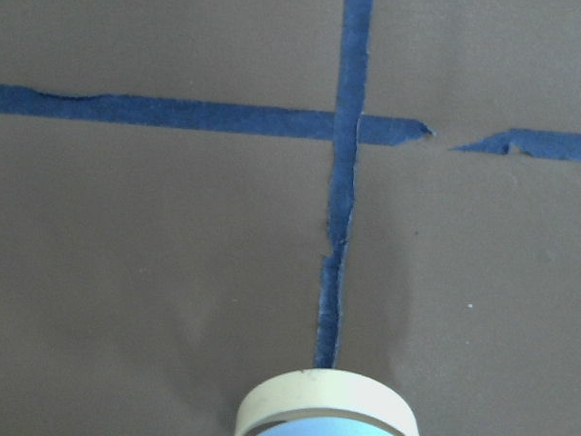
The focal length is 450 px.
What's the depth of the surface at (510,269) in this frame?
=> I'd say 0.169 m.
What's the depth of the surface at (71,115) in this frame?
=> I'd say 0.159 m.
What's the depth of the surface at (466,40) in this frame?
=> I'd say 0.159 m.
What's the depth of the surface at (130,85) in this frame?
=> I'd say 0.158 m.
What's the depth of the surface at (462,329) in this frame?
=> I'd say 0.171 m.
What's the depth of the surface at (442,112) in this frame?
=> I'd say 0.162 m.
